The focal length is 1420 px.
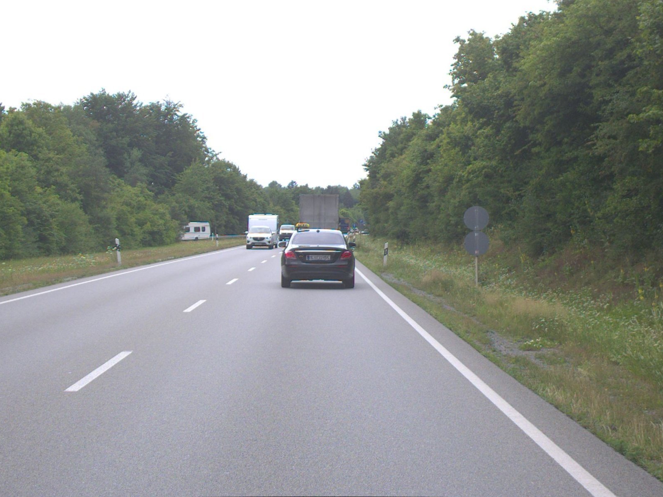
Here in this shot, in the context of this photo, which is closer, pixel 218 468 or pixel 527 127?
pixel 218 468

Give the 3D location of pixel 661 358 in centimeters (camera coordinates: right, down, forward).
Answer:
(314, 104, 1351)

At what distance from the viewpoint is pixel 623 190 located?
1245 inches

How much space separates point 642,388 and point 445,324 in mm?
8613

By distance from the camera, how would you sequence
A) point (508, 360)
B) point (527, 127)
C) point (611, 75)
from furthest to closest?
point (527, 127), point (611, 75), point (508, 360)

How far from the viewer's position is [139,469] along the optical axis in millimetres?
8820

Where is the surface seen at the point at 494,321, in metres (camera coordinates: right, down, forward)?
(2.67, 1.18, 23.29)

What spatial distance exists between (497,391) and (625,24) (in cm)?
1580

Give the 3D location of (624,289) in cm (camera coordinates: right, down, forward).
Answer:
(626, 88, 3046)

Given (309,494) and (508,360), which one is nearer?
(309,494)

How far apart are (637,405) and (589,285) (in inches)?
877

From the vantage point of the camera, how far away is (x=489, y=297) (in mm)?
28279

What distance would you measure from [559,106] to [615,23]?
395cm

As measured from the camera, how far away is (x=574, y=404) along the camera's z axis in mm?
12276

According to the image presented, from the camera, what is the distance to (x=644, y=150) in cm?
2802

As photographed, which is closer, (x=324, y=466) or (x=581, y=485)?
(x=581, y=485)

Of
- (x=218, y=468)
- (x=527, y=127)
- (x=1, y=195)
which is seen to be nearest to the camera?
(x=218, y=468)

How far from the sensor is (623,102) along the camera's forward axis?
28635 millimetres

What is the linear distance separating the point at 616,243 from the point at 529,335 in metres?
17.6

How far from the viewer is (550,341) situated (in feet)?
62.5

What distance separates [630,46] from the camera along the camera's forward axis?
31.5m

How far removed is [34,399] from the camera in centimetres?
1234

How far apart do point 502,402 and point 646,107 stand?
1692 cm
